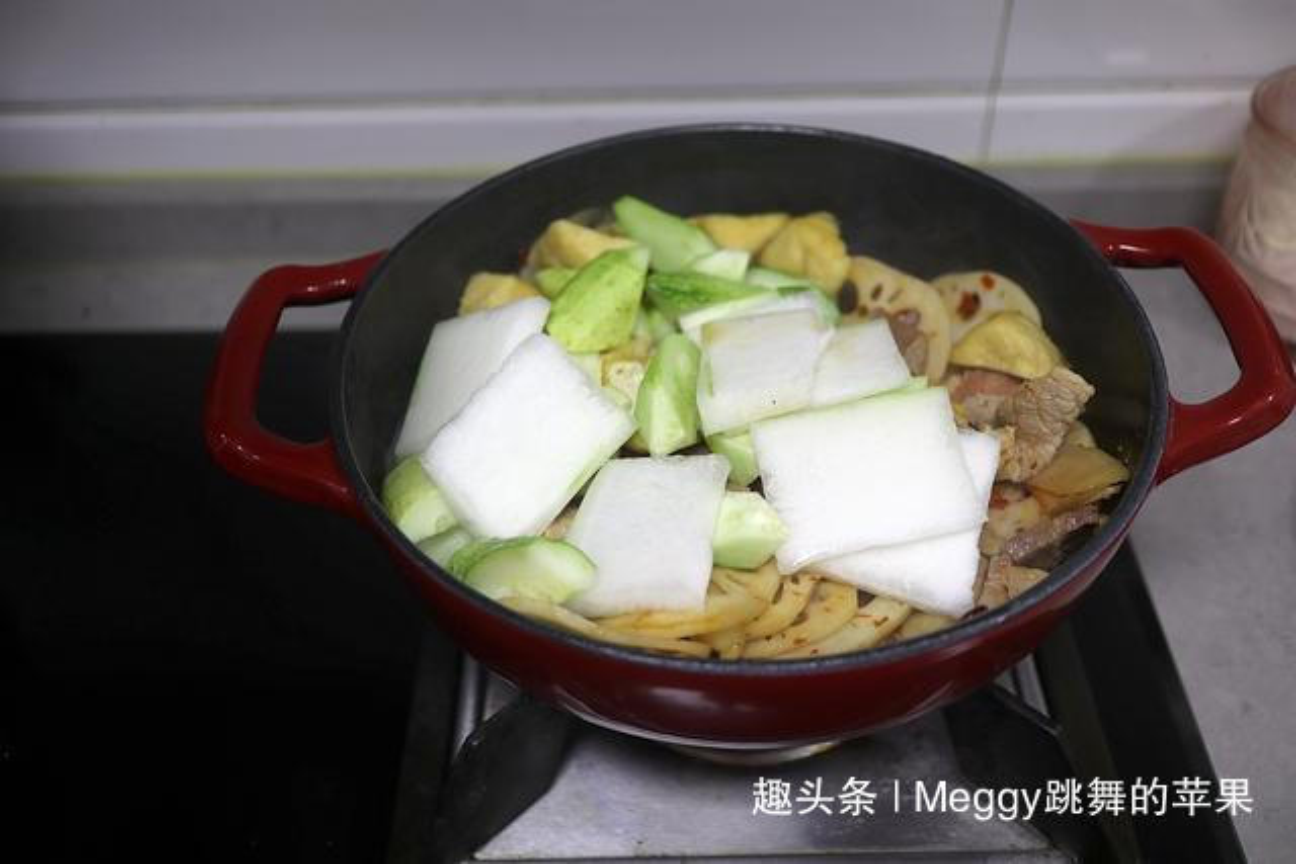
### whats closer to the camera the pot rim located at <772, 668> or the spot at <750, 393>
The pot rim located at <772, 668>

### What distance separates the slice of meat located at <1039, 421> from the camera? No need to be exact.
0.67 meters

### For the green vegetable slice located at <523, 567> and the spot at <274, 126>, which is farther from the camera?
The spot at <274, 126>

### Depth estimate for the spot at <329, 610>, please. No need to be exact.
0.74 meters

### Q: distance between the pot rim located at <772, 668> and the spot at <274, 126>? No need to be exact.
0.39 meters

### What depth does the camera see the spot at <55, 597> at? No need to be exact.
0.75 meters

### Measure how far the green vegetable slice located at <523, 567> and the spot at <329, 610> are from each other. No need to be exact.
0.16 meters

